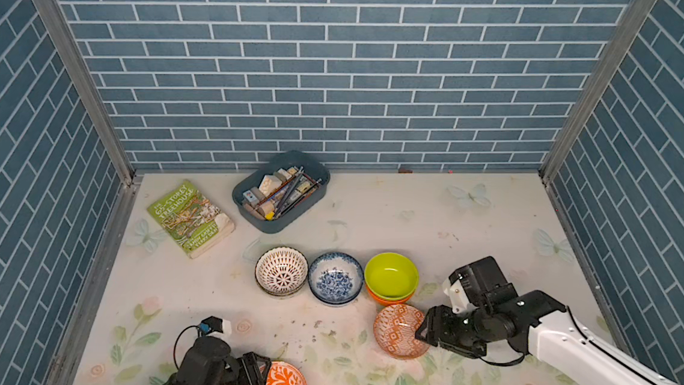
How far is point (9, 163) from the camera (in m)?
0.798
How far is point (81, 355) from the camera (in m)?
0.903
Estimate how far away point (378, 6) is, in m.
0.915
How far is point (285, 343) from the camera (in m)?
0.921
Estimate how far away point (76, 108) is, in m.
1.022
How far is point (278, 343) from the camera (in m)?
0.923
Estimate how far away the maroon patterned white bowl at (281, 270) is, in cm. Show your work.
Edges: (281, 245), (281, 296)
Physical size ~ 11.1 cm
Size in pixels = 296 - 245 = 51 px
Focal length ~ 440 px
Distance = focal length * physical size / size in pixels = 440 * 11.1 / 51 = 95.8 cm
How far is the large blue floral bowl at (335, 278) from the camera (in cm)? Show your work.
Edges: (335, 251), (335, 305)
Physical size ~ 11.6 cm
Size in pixels = 305 - 251 = 54 px
Distance = focal length * physical size / size in pixels = 440 * 11.6 / 54 = 94.5 cm
